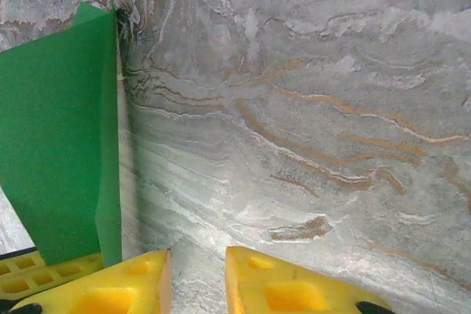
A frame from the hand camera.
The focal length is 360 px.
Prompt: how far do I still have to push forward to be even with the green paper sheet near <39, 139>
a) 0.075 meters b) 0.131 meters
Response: a

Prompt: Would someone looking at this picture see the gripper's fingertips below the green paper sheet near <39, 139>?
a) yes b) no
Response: a

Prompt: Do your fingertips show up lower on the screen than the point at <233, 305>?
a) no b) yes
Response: a

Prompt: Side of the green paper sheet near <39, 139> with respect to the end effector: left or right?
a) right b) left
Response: b

